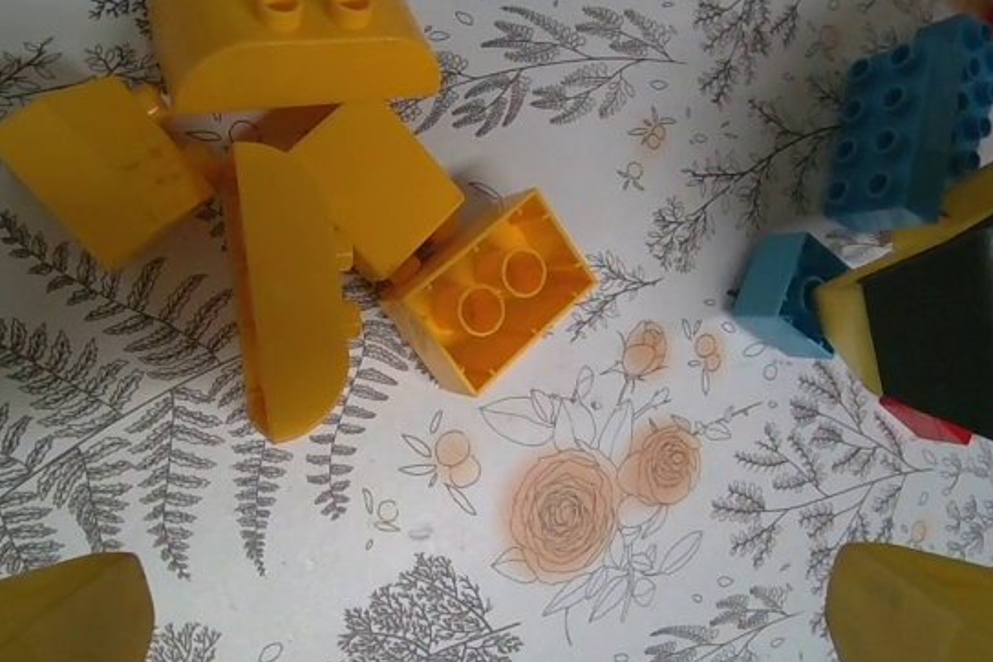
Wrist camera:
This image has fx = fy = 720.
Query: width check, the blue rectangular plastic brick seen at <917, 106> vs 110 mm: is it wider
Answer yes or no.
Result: No
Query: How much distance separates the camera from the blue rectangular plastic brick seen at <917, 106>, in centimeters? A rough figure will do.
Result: 24 cm
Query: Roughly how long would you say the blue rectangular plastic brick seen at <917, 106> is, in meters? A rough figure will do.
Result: 0.08 m
